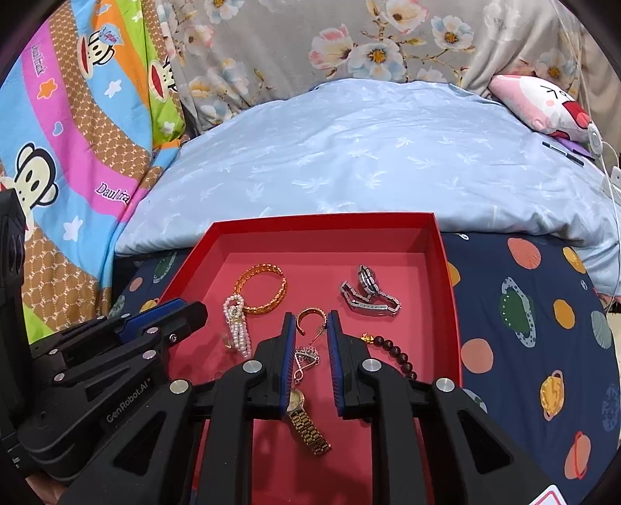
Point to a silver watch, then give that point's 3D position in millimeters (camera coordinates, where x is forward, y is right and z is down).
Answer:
[368,297], at (193, 46, 29)

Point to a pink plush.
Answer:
[543, 105]

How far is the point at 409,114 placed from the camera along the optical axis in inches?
19.46

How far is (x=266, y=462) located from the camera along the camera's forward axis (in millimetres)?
123

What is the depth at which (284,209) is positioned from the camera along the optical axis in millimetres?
275

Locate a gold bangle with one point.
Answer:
(263, 289)

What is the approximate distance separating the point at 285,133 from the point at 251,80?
53.4 cm

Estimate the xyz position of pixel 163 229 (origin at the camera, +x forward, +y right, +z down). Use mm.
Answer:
(316, -228, -49)

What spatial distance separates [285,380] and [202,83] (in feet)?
3.768

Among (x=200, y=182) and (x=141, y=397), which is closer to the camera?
(x=141, y=397)

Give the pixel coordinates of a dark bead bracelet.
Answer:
(392, 351)

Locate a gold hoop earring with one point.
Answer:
[309,320]

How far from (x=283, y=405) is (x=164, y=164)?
0.722 m

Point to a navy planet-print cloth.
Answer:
(543,329)

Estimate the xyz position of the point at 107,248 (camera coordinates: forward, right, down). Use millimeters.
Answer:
(337, -392, -26)

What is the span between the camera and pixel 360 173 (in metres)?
0.300

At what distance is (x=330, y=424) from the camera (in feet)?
0.454

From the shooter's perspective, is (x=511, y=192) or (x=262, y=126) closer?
(x=511, y=192)

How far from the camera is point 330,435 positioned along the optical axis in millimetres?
132

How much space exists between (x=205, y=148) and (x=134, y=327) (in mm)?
652

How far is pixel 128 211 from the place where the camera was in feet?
1.300

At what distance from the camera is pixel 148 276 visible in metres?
0.315
